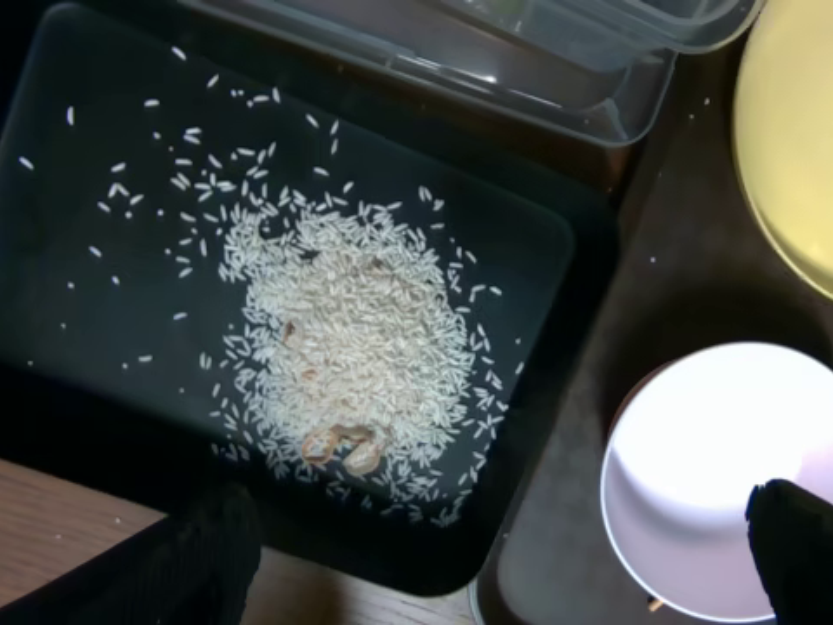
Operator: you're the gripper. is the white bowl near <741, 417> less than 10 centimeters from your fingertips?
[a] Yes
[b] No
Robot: [b] No
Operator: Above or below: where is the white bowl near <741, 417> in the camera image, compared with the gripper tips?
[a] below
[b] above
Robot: [b] above
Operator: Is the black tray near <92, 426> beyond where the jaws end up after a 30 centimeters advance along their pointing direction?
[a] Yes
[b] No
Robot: [b] No
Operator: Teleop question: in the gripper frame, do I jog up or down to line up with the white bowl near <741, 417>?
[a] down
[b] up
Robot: [a] down
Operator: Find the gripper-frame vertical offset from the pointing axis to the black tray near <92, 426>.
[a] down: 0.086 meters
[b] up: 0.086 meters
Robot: [a] down: 0.086 meters
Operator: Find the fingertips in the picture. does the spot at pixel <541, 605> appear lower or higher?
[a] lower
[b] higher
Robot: [a] lower
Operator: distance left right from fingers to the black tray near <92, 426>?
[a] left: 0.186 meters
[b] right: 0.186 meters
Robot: [a] left: 0.186 meters
